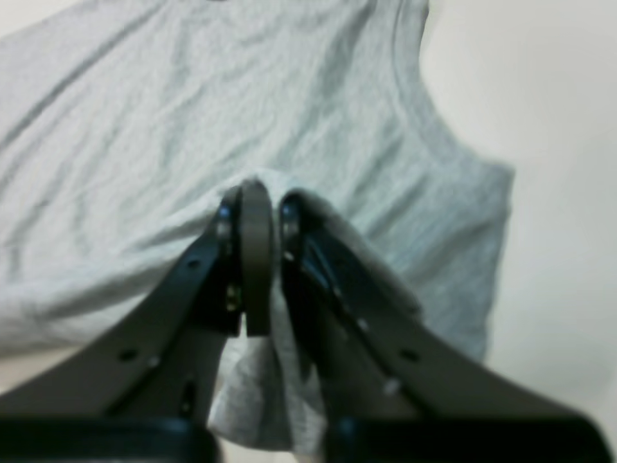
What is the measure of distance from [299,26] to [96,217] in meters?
0.240

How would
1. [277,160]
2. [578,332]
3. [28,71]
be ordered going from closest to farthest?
1. [578,332]
2. [277,160]
3. [28,71]

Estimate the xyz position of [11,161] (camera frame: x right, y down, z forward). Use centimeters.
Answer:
(-29.6, -7.0, 33.3)

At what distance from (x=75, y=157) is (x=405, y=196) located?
0.293 m

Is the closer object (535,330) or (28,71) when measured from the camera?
(535,330)

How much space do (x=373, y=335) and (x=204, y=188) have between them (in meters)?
0.234

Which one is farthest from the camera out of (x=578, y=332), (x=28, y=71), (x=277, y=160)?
(x=28, y=71)

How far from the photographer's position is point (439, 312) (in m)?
0.207

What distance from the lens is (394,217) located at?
0.232 m

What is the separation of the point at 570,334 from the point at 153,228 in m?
0.273

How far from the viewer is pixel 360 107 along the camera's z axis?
267 millimetres

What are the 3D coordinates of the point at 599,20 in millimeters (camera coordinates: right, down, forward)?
(202, -146, 252)

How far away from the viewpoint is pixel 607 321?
0.191 m

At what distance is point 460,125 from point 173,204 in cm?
21.8

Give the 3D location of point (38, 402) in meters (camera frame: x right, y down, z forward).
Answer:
(-0.036, 0.023, 0.045)

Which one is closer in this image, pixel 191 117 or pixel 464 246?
pixel 464 246

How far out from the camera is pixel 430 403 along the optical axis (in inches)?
1.91

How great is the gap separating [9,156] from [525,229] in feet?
1.485

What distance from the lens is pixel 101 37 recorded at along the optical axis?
0.369 meters

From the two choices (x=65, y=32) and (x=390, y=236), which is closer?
(x=390, y=236)

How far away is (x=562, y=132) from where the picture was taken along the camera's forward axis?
231 mm

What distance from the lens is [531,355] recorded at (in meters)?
0.192

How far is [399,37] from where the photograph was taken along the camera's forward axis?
282mm
